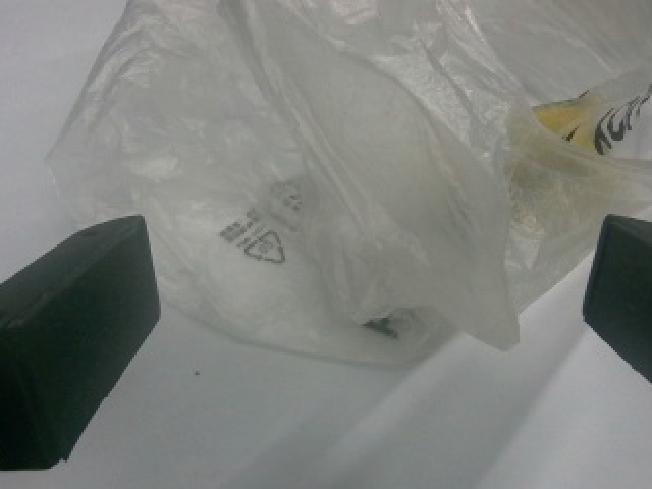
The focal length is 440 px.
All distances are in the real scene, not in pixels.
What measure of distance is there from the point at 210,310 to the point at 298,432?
54 mm

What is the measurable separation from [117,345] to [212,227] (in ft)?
0.367

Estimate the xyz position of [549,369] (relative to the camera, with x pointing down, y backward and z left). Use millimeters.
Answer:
(49, -168, -87)

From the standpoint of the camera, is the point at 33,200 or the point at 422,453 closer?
the point at 422,453

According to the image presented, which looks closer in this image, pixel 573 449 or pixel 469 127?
pixel 469 127

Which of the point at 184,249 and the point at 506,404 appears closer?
the point at 506,404

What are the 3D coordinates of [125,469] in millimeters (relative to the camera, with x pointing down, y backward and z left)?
(64, -127, 57)

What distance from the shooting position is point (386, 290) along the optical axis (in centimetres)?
14.6

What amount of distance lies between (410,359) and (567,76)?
0.252 metres

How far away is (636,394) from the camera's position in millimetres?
166

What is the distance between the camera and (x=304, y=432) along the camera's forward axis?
14.1cm

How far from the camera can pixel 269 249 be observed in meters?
0.186

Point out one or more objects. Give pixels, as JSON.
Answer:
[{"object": "bag", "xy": [349, 174]}]

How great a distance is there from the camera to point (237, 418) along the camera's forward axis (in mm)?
141

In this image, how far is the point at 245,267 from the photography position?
0.585 feet

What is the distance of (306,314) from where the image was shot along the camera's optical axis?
0.169m

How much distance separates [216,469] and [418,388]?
7.1 centimetres

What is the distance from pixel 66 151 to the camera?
0.178m
